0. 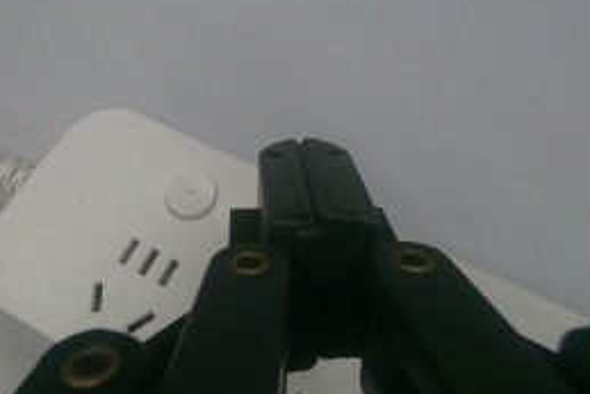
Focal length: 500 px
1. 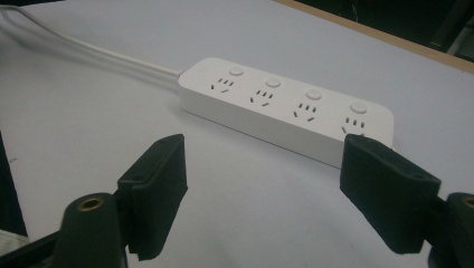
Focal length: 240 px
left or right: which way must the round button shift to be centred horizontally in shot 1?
Left
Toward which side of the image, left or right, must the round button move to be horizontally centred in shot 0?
Right
